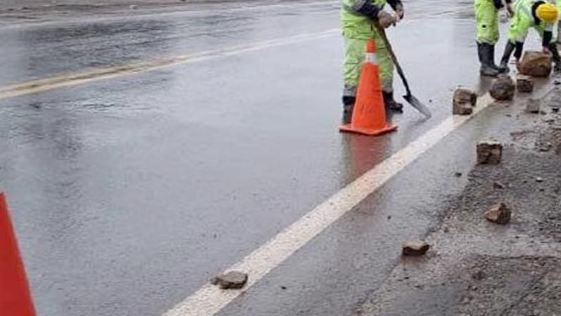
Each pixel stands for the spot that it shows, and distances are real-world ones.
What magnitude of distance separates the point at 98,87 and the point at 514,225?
5.01 meters

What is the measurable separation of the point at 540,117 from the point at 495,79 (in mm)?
1809

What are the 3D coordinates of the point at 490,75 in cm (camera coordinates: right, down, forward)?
(239, -94, 1042)

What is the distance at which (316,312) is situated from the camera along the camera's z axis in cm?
378

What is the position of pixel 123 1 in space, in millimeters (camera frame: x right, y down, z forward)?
(-3587, -3570, 21239)

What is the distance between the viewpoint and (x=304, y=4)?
21.5 m

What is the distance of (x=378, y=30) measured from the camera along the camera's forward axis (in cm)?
788

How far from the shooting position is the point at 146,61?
34.6 feet

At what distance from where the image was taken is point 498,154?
6138 mm

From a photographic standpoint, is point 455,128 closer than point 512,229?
No

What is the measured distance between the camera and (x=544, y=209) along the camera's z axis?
202 inches

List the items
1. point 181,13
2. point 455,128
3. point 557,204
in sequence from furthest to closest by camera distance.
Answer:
point 181,13, point 455,128, point 557,204

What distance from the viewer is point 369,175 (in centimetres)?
591

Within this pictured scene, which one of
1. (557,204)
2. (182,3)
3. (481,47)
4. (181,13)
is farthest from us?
(182,3)

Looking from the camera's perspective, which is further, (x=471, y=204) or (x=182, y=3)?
(x=182, y=3)

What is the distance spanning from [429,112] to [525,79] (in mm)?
1685

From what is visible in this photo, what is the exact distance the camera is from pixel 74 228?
481cm

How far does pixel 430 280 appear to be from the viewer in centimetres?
411

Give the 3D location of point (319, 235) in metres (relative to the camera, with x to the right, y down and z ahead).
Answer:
(0.20, 0.39, 4.71)

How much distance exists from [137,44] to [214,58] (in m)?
1.61

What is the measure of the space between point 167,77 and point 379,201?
461cm

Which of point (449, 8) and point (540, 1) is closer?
point (540, 1)

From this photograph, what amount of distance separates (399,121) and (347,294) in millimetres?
3999
